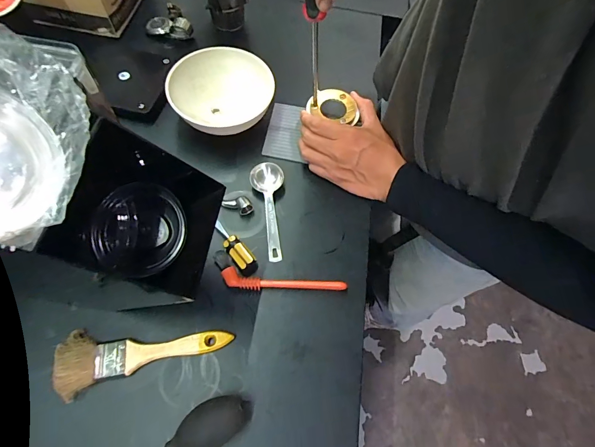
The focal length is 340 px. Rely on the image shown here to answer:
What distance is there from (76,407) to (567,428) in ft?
5.11

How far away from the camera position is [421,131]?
0.34 metres

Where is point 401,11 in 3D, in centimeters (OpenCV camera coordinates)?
(24.8, -50.3, 79.8)

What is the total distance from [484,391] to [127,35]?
152.4 centimetres

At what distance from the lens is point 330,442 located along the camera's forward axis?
0.34 meters

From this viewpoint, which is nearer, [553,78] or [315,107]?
[553,78]

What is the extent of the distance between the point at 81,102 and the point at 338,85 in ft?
1.56

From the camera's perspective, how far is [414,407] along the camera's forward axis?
1216 millimetres

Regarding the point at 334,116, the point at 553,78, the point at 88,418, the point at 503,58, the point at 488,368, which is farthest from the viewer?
the point at 488,368

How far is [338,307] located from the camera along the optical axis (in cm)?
39.5

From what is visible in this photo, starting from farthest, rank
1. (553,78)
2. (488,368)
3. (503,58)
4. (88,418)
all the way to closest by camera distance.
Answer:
(488,368) > (88,418) > (503,58) > (553,78)

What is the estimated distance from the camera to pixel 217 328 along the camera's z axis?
37.9 centimetres

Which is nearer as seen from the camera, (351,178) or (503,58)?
(503,58)

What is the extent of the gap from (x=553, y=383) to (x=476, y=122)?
1458mm

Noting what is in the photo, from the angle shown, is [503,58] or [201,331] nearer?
[503,58]

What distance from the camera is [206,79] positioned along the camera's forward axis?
488 millimetres

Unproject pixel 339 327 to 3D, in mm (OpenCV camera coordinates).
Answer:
(48, 118, 382)

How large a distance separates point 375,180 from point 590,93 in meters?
0.26

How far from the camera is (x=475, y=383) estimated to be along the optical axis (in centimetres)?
126.4

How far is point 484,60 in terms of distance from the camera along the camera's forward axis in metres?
0.23

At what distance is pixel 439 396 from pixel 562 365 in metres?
0.52

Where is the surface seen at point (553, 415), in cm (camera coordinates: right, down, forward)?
(92.5, 69.5, 121.8)

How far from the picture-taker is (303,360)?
36.9cm
